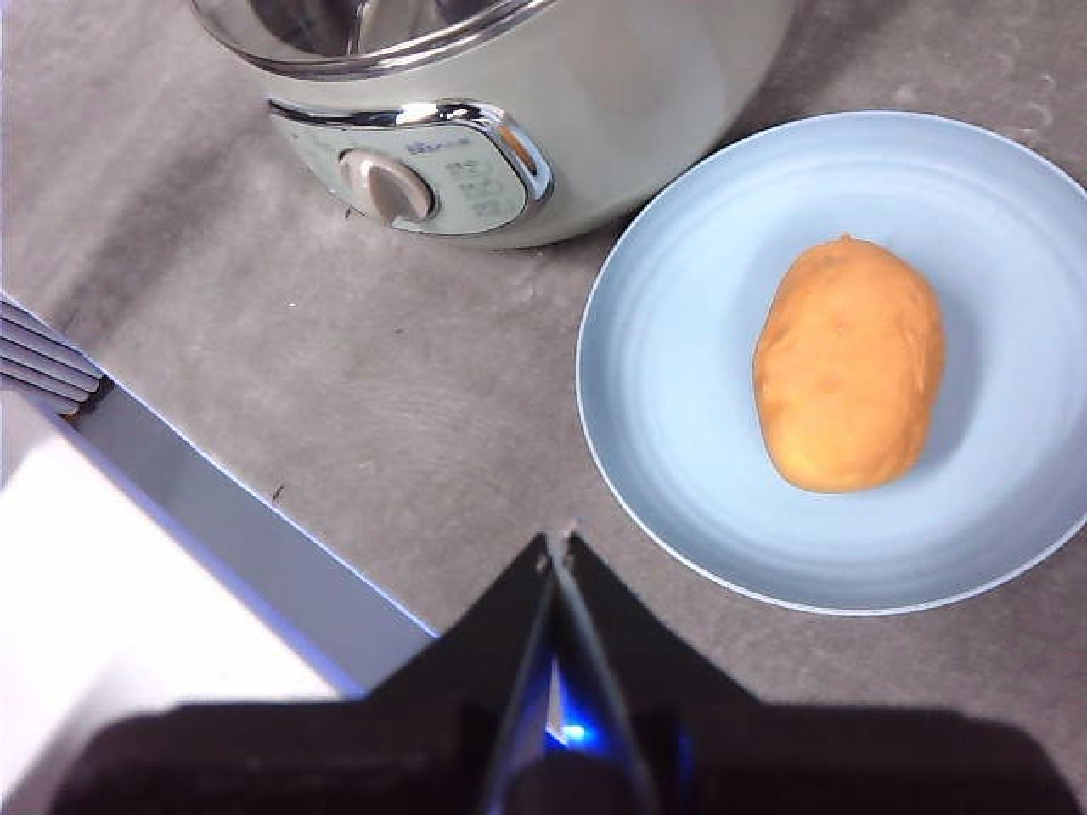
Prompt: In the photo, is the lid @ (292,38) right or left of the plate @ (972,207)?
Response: left

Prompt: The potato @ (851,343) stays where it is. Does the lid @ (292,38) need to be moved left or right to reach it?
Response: right

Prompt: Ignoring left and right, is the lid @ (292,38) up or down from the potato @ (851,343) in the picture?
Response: up

